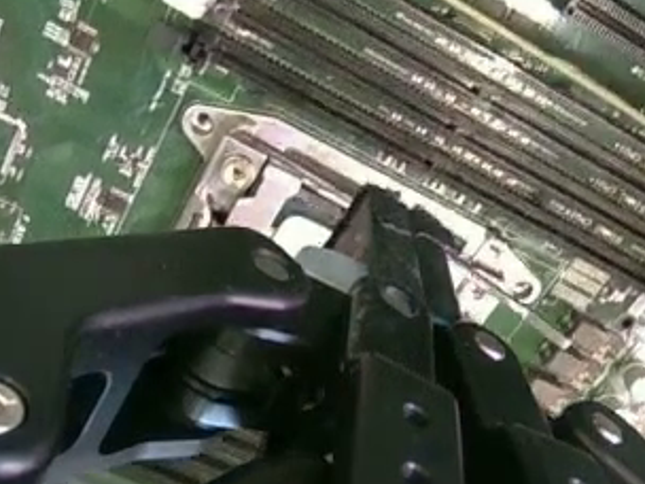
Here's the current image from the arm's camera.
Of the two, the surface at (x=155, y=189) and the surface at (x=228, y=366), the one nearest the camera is the surface at (x=228, y=366).
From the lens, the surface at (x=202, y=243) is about 11 cm away.
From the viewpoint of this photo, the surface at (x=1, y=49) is 20 cm away.
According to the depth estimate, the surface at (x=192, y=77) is 20 cm from the camera.
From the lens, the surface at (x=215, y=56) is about 19 cm away.
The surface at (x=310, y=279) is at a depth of 12 cm.
